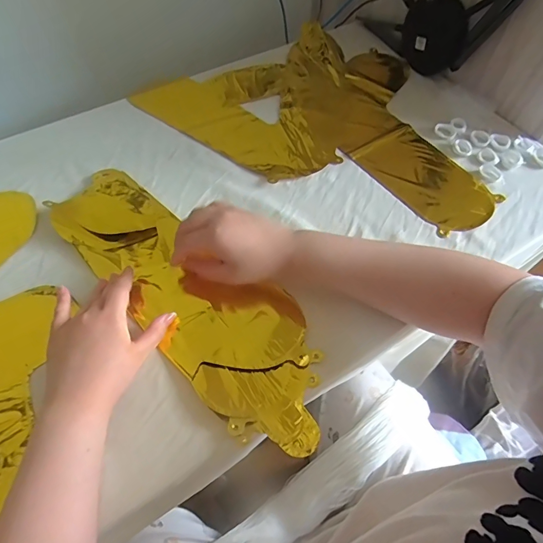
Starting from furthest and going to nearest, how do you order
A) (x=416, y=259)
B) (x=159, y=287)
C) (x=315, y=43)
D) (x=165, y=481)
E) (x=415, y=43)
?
(x=315, y=43), (x=415, y=43), (x=159, y=287), (x=416, y=259), (x=165, y=481)

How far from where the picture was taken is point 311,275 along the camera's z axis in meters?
0.434

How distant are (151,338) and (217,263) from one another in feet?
0.342

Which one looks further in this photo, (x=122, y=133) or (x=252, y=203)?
(x=122, y=133)

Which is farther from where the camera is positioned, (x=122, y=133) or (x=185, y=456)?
(x=122, y=133)

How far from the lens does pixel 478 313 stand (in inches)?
14.74

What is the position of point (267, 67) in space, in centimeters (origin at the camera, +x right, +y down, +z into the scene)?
(-0.7, -36.9, 70.6)

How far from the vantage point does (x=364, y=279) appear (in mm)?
416

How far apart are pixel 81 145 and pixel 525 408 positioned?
0.653 meters

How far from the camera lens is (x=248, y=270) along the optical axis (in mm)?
411

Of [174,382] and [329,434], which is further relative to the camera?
[329,434]

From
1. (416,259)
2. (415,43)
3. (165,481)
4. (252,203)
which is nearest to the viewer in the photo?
(165,481)

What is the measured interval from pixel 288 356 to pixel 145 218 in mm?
259

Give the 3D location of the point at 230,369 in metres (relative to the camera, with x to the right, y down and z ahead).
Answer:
(-0.043, 0.101, 0.404)

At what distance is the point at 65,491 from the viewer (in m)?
0.306

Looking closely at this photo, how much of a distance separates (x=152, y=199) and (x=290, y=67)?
387 mm

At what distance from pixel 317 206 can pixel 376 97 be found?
0.883ft

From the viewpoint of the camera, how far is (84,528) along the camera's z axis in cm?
30.7

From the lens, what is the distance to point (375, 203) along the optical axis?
0.535m

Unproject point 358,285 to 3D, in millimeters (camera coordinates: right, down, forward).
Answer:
(93, 15, 421)

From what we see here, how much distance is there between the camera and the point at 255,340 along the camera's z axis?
0.422 metres

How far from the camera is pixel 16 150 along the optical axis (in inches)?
24.29

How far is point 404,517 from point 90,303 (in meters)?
0.354
